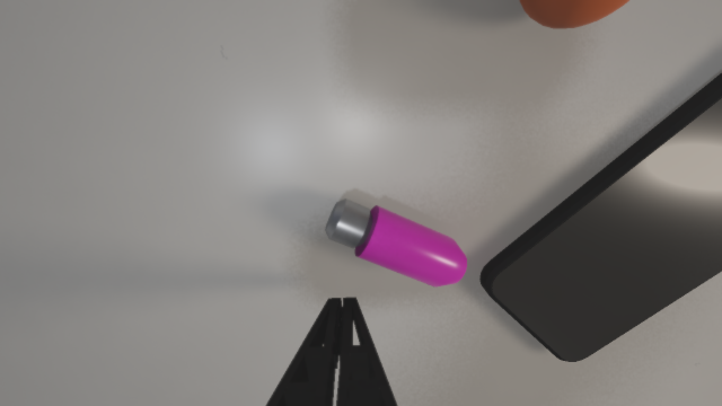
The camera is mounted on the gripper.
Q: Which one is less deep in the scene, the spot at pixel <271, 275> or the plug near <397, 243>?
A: The plug near <397, 243>
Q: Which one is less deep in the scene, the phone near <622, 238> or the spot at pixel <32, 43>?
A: The spot at pixel <32, 43>
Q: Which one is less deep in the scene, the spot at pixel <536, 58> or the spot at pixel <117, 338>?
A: The spot at pixel <536, 58>
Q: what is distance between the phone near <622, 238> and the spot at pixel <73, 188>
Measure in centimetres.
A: ~21.1 cm
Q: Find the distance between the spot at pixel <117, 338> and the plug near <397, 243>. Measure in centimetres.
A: ~13.8 cm
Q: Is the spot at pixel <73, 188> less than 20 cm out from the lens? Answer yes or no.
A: Yes
